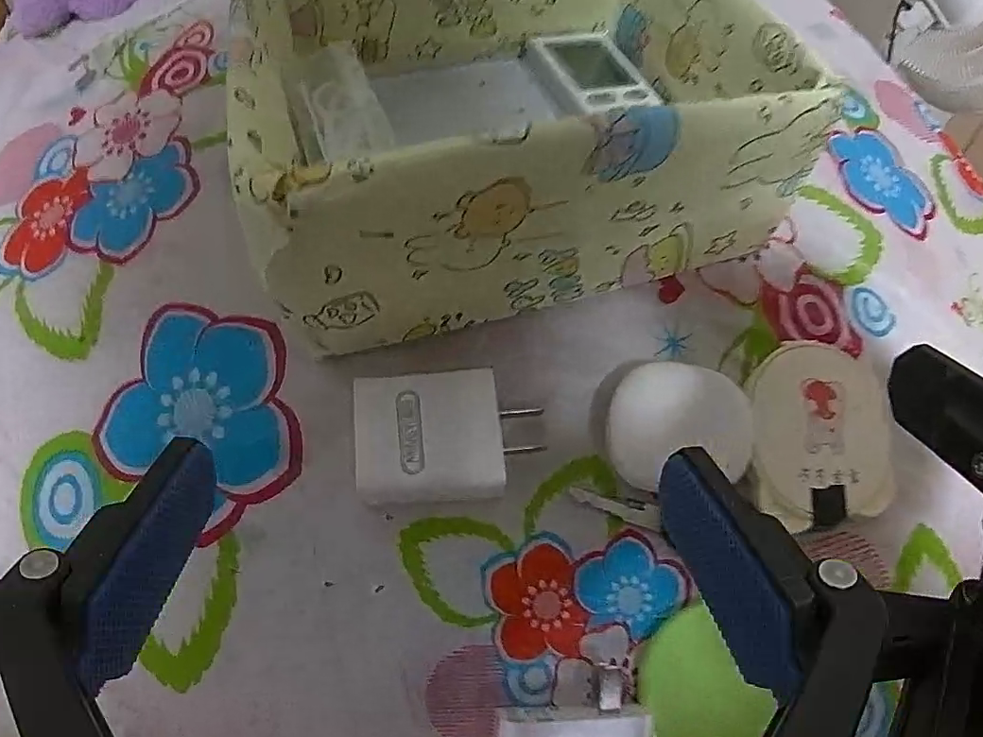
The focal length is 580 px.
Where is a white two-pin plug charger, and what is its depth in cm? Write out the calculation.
Location: (432, 436)
Endpoints: (444, 373), (452, 500)
Span in the image = √((452 − 444)² + (500 − 373)²) = 127 px
Actual span ≈ 4.0 cm
Depth = focal length × actual span / span in the image = 580 × 4.0 / 127 = 18.3 cm
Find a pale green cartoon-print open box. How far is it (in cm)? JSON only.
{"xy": [522, 209], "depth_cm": 15.1}
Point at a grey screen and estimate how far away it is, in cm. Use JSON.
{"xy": [593, 72], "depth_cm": 25.7}
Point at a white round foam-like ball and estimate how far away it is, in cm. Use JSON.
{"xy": [682, 421], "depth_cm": 18.0}
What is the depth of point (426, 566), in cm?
17.4
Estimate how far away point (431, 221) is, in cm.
14.7
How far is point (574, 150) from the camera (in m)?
0.138
